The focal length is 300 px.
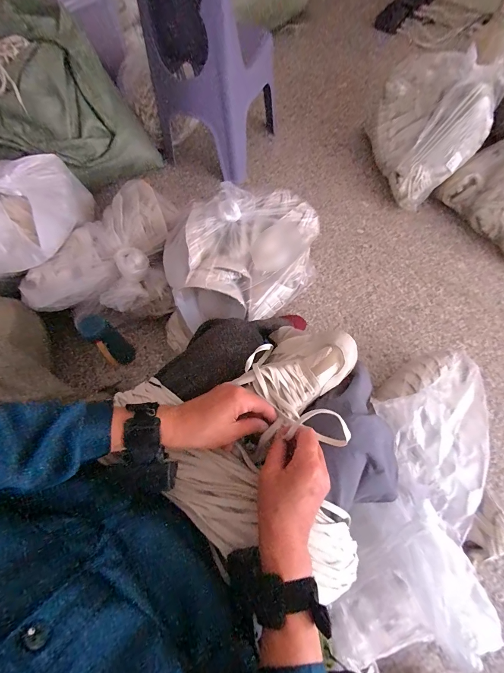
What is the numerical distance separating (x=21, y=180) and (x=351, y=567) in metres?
1.02

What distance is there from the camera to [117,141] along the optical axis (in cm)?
99.5

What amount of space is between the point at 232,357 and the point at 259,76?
1.01 meters

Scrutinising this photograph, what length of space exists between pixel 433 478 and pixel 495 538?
17.6 centimetres

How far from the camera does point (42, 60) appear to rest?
875 millimetres

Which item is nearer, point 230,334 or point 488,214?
point 230,334

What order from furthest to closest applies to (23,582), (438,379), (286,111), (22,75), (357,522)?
(286,111), (22,75), (438,379), (357,522), (23,582)

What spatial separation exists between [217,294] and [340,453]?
46.2 cm

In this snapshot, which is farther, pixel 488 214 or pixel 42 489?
pixel 488 214

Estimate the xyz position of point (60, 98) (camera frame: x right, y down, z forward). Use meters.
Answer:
(-0.557, -0.693, 0.870)

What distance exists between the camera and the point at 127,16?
3.867 ft

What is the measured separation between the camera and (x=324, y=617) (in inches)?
9.74

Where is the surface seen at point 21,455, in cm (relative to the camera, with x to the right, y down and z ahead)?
(-21.5, 11.1, 27.9)

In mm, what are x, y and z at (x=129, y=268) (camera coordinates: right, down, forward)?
(-315, -174, 768)

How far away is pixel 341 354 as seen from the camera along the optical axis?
407 millimetres

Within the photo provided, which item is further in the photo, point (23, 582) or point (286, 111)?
point (286, 111)

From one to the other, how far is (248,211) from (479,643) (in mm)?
877

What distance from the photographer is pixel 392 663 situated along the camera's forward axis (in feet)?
2.11

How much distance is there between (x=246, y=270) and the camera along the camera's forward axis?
2.368ft

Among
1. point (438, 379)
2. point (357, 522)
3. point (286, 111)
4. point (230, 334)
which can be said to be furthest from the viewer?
point (286, 111)

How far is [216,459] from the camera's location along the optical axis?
1.227ft

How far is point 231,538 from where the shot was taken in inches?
13.01

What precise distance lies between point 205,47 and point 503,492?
1.50 metres
